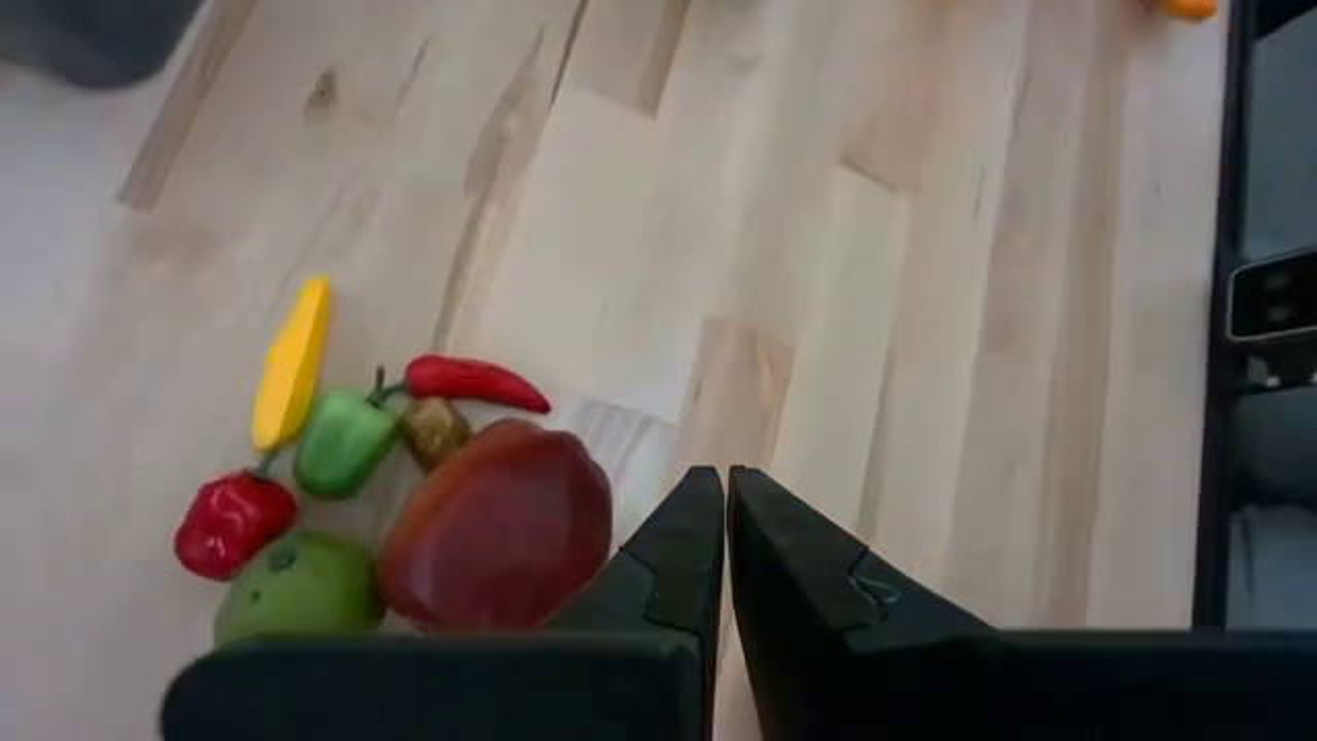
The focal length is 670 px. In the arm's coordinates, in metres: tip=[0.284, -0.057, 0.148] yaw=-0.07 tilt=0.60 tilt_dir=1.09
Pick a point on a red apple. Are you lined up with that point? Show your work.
Red apple: pixel (501, 536)
Where the gripper would land, going straight down: (604, 501)
Offset right in the image ≈ -0.032 m
Offset up in the image ≈ -0.010 m
Image right, in the arm's axes = (cos(yaw), sin(yaw)) = (cos(-0.07), sin(-0.07)) = (0.998, -0.070)
Image up, in the arm's axes = (-sin(yaw), cos(yaw)) = (0.070, 0.998)
Move = offset right * image right + offset up * image up = -0.032 * (0.998, -0.070) + (-0.010) * (0.070, 0.998) = (-0.033, -0.008) m
Target = tip + move = (0.284, -0.057) + (-0.033, -0.008) = (0.251, -0.065) m
Length of the move = sqrt((-0.033)^2 + (-0.008)^2) = 0.034 m
Lined up (within 0.02 m)? 0.034 >= 0.02, so no
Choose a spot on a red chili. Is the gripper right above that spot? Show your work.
Red chili: pixel (441, 377)
Where the gripper would land, going straight down: (604, 501)
Offset right in the image ≈ -0.054 m
Offset up in the image ≈ 0.044 m
Image right, in the arm's axes = (cos(yaw), sin(yaw)) = (cos(-0.07), sin(-0.07)) = (0.998, -0.070)
Image up, in the arm's axes = (-sin(yaw), cos(yaw)) = (0.070, 0.998)
Move = offset right * image right + offset up * image up = -0.054 * (0.998, -0.070) + 0.044 * (0.070, 0.998) = (-0.051, 0.048) m
Target = tip + move = (0.284, -0.057) + (-0.051, 0.048) = (0.233, -0.009) m
Length of the move = sqrt((-0.051)^2 + 0.048^2) = 0.070 m
Lined up (within 0.02 m)? 0.070 >= 0.02, so no
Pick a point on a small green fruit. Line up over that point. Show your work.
Small green fruit: pixel (303, 587)
Where the gripper would land, going straight down: (604, 501)
Offset right in the image ≈ -0.086 m
Offset up in the image ≈ -0.025 m
Image right, in the arm's axes = (cos(yaw), sin(yaw)) = (cos(-0.07), sin(-0.07)) = (0.998, -0.070)
Image up, in the arm's axes = (-sin(yaw), cos(yaw)) = (0.070, 0.998)
Move = offset right * image right + offset up * image up = -0.086 * (0.998, -0.070) + (-0.025) * (0.070, 0.998) = (-0.088, -0.019) m
Target = tip + move = (0.284, -0.057) + (-0.088, -0.019) = (0.196, -0.076) m
Length of the move = sqrt((-0.088)^2 + (-0.019)^2) = 0.090 m
Lined up already (within 0.02 m)? 0.090 >= 0.02, so no
